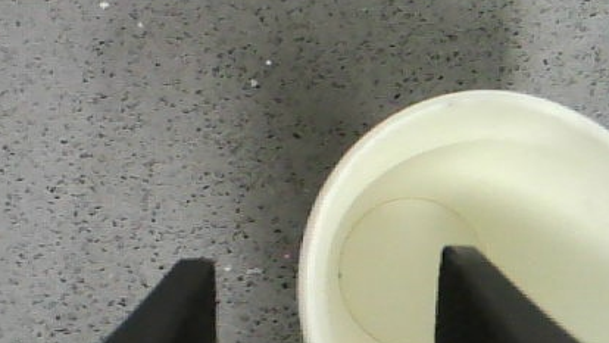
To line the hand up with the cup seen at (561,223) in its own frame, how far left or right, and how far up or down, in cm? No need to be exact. 6 to the right, 2 down
